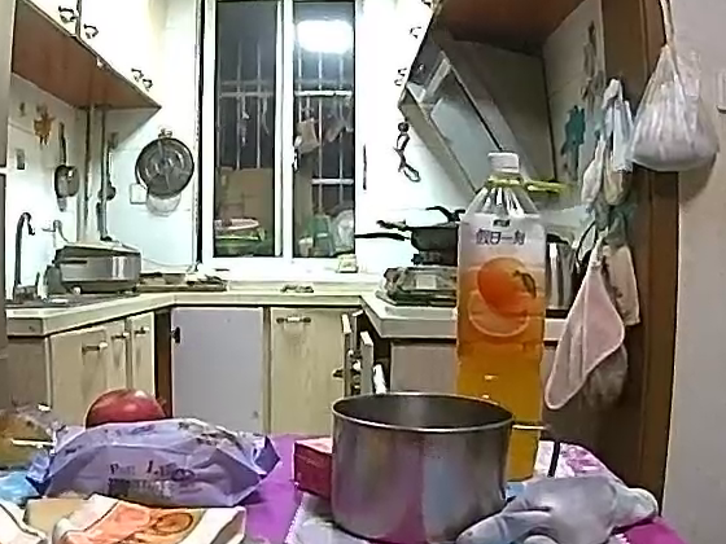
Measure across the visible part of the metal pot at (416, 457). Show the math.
True size ≈ 12.6 cm
Edge pixels: (332, 467), (504, 472)
Size in the image = √((504 - 332)² + (472 - 467)²) = 172 px
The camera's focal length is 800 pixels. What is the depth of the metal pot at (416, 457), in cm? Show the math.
Distance from the camera = focal length × true size / size in the image = 800 × 12.6 / 172 = 58.6 cm
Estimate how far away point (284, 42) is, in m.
3.667
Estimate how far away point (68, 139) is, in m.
3.371
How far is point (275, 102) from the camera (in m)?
3.715
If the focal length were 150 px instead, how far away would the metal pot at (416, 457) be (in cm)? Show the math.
Distance from the camera = focal length × true size / size in the image = 150 × 12.6 / 172 = 11.0 cm
